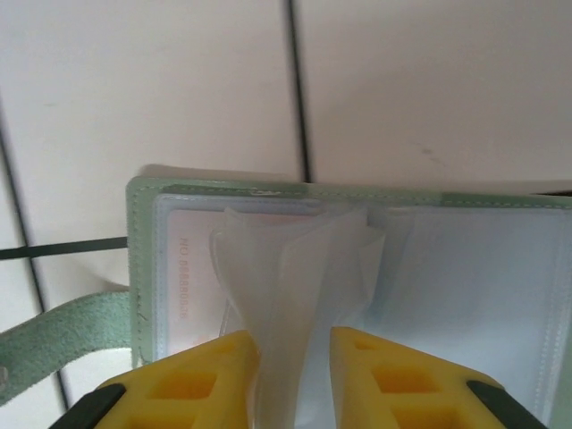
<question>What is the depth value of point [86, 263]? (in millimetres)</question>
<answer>122</answer>
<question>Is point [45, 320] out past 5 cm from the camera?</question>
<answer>yep</answer>
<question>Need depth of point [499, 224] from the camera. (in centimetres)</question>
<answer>11.5</answer>
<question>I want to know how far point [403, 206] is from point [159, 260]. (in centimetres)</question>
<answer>8.1</answer>
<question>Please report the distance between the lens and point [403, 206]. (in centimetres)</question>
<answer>11.3</answer>
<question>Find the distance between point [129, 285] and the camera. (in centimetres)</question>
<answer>12.4</answer>
